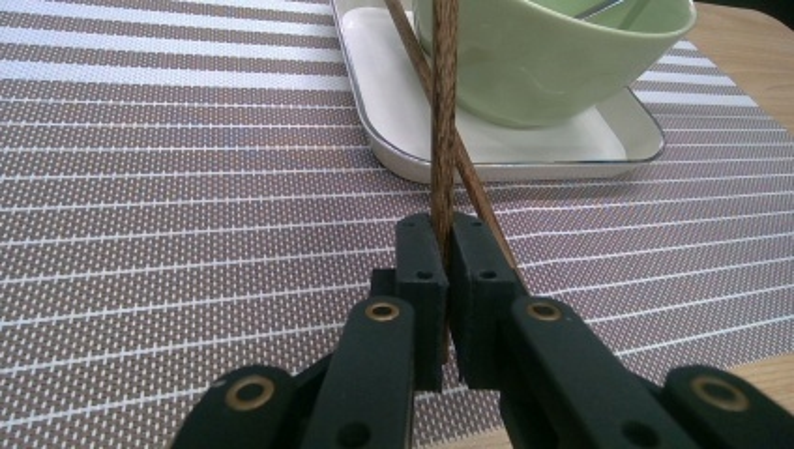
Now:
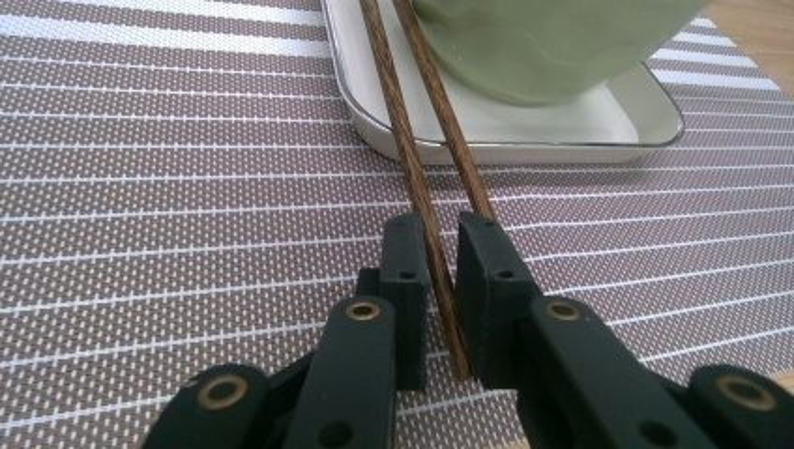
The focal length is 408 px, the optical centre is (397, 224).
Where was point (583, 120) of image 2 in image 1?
[575, 140]
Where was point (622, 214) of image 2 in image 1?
[613, 223]
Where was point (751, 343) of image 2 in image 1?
[732, 335]
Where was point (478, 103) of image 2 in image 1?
[481, 128]
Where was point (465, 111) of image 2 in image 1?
[470, 135]
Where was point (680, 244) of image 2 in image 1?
[666, 248]
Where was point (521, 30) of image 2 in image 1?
[516, 66]
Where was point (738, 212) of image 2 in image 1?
[719, 219]
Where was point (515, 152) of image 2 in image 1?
[515, 170]
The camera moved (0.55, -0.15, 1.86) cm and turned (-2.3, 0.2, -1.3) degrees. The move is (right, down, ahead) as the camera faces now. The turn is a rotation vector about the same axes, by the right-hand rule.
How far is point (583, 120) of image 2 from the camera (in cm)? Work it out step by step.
Same point in image 1: (575, 140)
Lens distortion: small
With the camera's turn undone = (575, 140) rotated by (2.3, -0.2, 1.3) degrees = (577, 127)
Parallax in y = 127 - 120 = 7 px, too small to triangulate
Depth: about 18.5 cm
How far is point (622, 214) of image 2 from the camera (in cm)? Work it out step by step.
Same point in image 1: (613, 223)
Lens distortion: small
With the camera's turn undone = (613, 223) rotated by (2.3, -0.2, 1.3) degrees = (611, 212)
Parallax in x = 611 - 622 = -11 px
Pixels from centre = 611 - 397 = 214 px
Depth = (focal length * move right - pixels from centre * move ahead) / parallax = (408 * 0.55 - 214 * 1.86) / (-11) = (224.4 - 398.04) / (-11) = -173.64 / (-11) = 15.8 cm
